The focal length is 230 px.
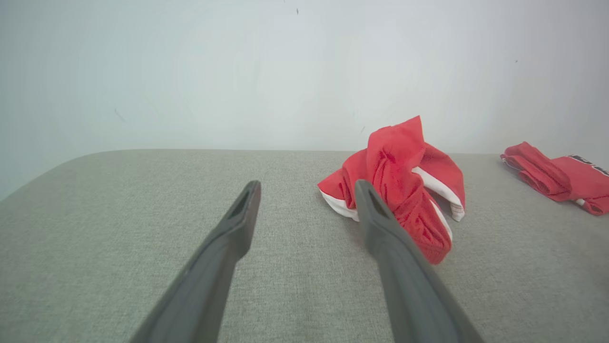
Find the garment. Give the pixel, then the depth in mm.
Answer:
(399,191), 203 mm

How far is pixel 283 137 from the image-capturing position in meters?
0.596

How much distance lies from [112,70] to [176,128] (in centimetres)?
17.0

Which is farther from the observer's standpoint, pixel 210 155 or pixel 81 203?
pixel 210 155

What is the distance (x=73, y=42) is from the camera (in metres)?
0.440

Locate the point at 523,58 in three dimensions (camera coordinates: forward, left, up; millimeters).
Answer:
(561, -560, 318)

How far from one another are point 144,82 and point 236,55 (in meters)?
0.213

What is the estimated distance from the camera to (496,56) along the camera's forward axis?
0.553m

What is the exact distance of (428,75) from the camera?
55.7 cm

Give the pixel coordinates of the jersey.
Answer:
(556,176)

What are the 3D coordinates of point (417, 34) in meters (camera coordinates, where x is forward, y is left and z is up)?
(0.510, -0.254, 0.335)

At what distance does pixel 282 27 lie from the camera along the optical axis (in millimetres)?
475

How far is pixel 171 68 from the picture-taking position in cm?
48.9

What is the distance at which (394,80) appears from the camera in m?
0.556

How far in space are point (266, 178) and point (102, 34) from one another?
0.478 m

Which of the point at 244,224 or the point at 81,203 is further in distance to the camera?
the point at 81,203

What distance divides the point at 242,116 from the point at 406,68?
16.09 inches

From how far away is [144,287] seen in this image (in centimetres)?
18.5

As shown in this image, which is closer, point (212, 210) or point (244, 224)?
point (244, 224)
